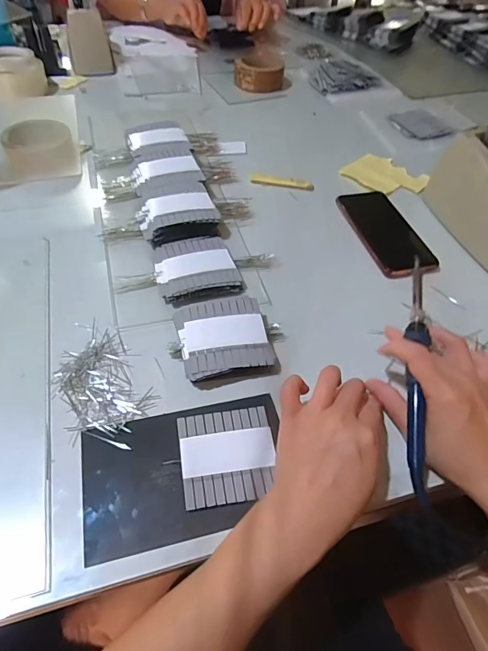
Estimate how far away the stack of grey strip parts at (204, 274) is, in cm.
47.8
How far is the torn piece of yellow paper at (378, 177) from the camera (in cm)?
63.4
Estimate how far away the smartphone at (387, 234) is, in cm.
54.8
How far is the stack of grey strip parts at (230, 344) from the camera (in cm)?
41.4
